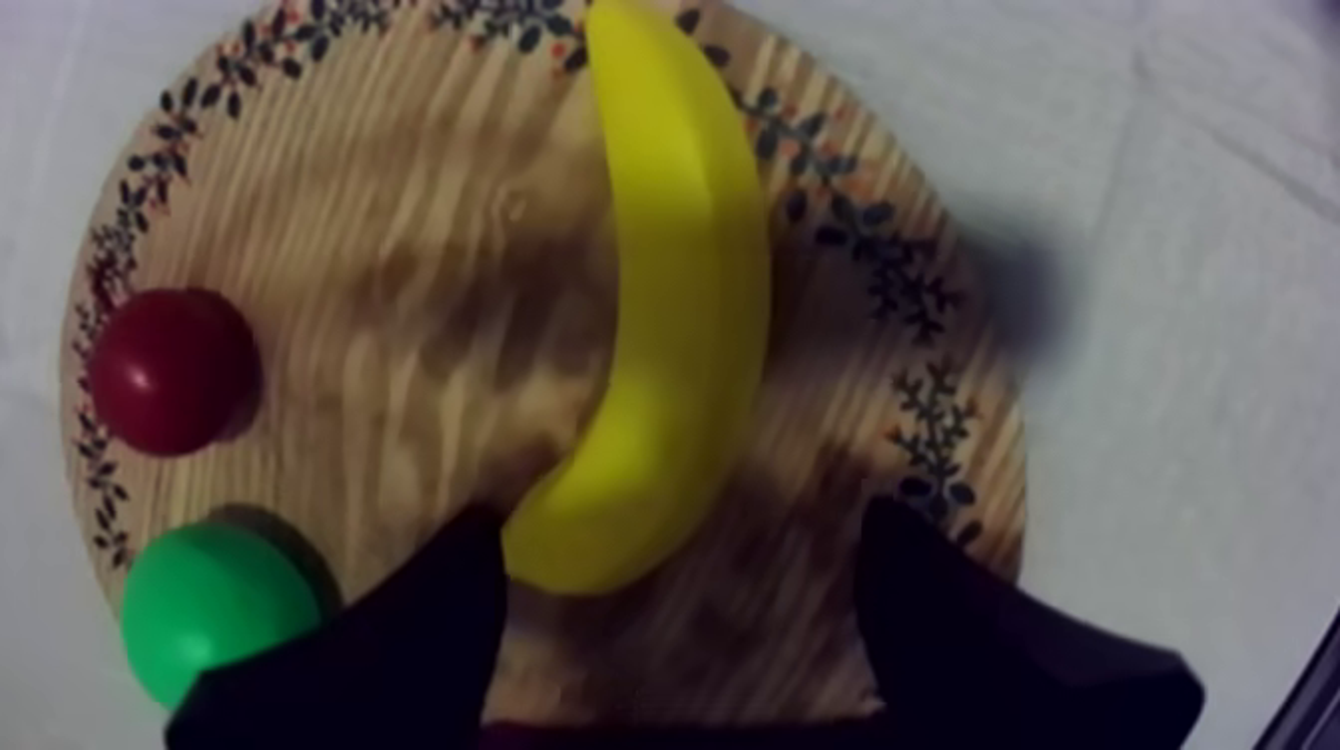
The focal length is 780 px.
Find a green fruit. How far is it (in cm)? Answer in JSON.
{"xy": [210, 609], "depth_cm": 18.1}
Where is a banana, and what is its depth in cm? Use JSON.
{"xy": [669, 300], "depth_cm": 17.0}
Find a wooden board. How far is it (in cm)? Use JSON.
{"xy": [399, 222], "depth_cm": 21.5}
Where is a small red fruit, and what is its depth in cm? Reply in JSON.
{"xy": [168, 368], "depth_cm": 18.5}
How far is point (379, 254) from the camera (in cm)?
21.7
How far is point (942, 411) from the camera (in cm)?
20.0
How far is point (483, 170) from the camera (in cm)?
21.0
